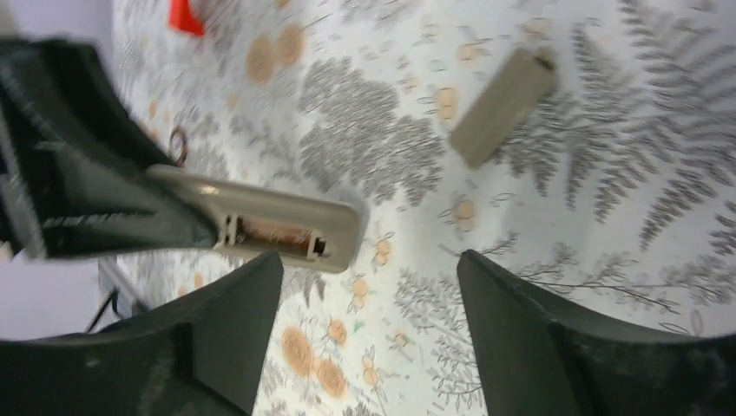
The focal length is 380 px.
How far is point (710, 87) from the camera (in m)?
0.13
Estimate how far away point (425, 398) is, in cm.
22.5
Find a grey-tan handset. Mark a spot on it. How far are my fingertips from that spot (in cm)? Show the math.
Where the fingertips would meet: at (369, 258), depth ≈ 14.9 cm
Grey-tan handset: at (302, 227), depth ≈ 22.5 cm
Ahead = object depth - fingertip depth = 22.5 - 14.9 = 7.6 cm
Right of the fingertips ≈ -4.1 cm
Down from the fingertips ≈ -0.9 cm
Straight-line distance = sqrt(ahead^2 + right^2 + down^2) = sqrt(7.6^2 + (-4.1)^2 + (-0.9)^2) = 8.7 cm
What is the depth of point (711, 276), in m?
0.14
